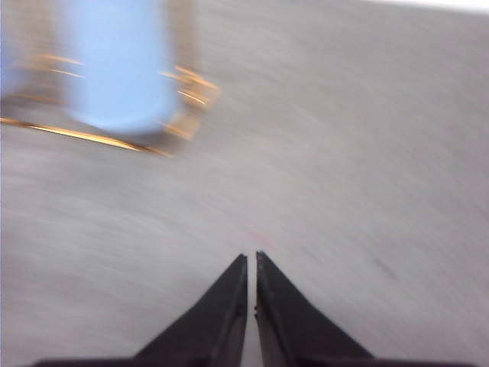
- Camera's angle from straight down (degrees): 43°
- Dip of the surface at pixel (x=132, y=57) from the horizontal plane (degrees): 82°
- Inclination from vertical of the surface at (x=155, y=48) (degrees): 5°
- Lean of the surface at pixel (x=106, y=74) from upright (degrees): 10°
